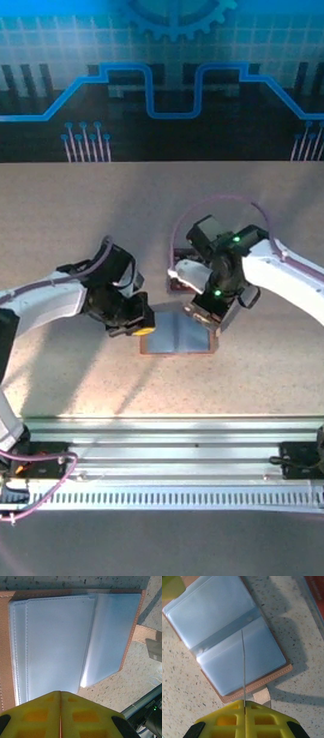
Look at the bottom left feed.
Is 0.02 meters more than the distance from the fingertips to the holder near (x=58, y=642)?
No
